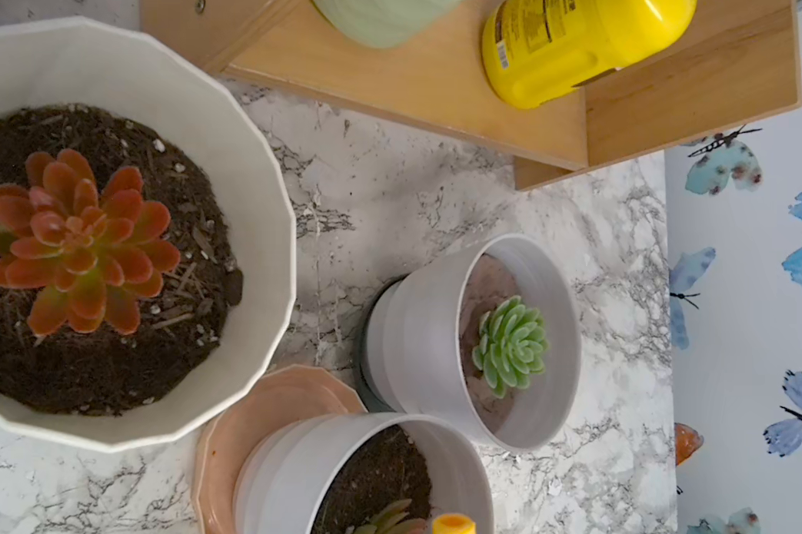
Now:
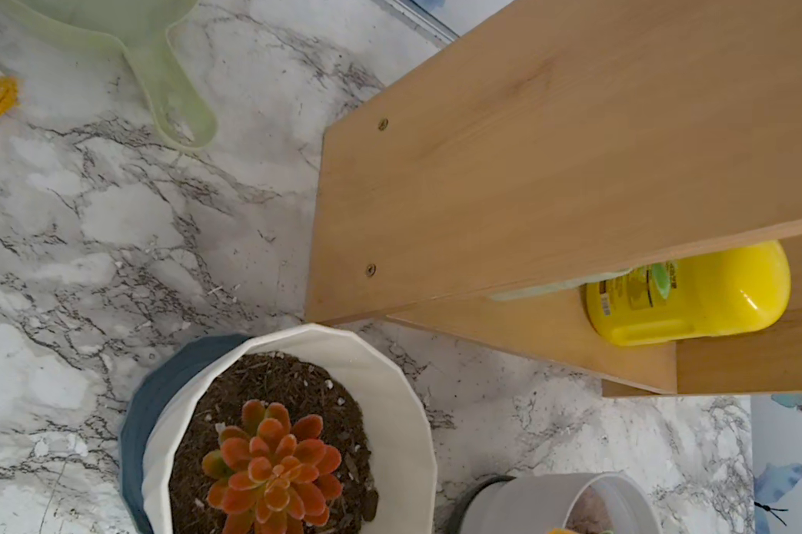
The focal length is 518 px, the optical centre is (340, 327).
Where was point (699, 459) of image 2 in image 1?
[616, 251]
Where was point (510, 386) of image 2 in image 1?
[414, 182]
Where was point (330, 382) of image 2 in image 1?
[159, 142]
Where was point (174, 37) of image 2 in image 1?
out of view
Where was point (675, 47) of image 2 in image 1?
out of view
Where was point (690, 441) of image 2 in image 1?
[607, 233]
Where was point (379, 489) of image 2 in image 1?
[242, 267]
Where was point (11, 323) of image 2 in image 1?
out of view
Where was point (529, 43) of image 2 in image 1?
out of view
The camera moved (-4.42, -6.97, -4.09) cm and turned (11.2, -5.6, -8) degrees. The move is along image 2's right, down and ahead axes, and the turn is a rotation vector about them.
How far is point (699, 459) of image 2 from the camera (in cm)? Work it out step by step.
Same point in image 1: (616, 251)
Lens distortion: small, but non-square pixels can throw off triangulation
Depth by eye ≈ 65.8 cm
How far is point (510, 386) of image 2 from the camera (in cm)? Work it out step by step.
Same point in image 1: (414, 182)
Lens distortion: small, but non-square pixels can throw off triangulation
Depth by eye ≈ 49.2 cm
